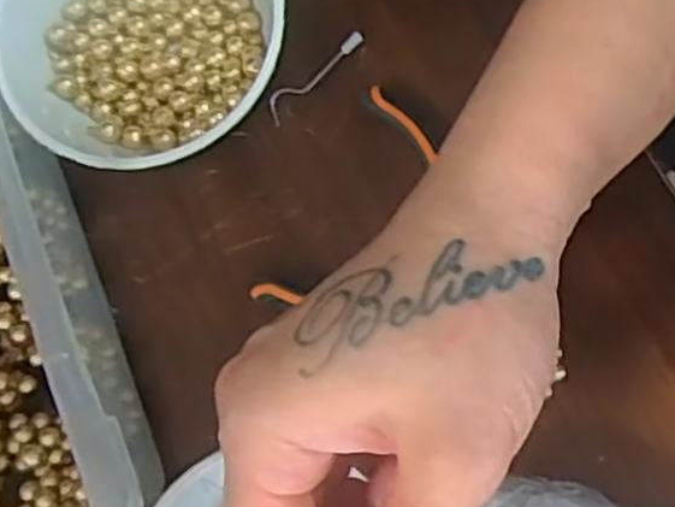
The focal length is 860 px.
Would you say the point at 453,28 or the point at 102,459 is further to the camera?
the point at 453,28

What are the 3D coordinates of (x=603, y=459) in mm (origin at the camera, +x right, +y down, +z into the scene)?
(102, 80, 324)

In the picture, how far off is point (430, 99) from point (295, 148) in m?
0.061

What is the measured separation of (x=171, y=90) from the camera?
369mm

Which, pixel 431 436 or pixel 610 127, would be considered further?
pixel 610 127

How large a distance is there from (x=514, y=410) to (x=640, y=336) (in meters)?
0.155

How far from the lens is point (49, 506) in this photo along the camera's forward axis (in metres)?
0.342

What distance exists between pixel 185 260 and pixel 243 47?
9.3 cm

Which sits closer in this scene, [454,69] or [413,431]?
[413,431]

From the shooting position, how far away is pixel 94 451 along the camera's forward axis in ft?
0.949

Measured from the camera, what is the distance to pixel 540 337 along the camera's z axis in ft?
0.648

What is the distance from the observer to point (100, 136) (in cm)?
36.3

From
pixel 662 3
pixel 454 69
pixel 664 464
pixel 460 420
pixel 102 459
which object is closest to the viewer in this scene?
pixel 460 420

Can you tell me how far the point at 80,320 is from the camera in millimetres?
360

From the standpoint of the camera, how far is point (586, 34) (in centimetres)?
20.6

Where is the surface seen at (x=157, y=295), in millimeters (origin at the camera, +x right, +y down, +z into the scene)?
(-75, 18, 373)

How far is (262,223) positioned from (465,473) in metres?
0.198

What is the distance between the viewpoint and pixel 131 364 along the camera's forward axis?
373 millimetres

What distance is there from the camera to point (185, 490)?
0.317 meters

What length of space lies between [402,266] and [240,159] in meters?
0.190

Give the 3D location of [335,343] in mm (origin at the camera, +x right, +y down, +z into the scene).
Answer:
(0, 20, 193)

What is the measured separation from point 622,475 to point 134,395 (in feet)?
0.643

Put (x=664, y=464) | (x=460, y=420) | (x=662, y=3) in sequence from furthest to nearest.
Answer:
(x=664, y=464)
(x=662, y=3)
(x=460, y=420)
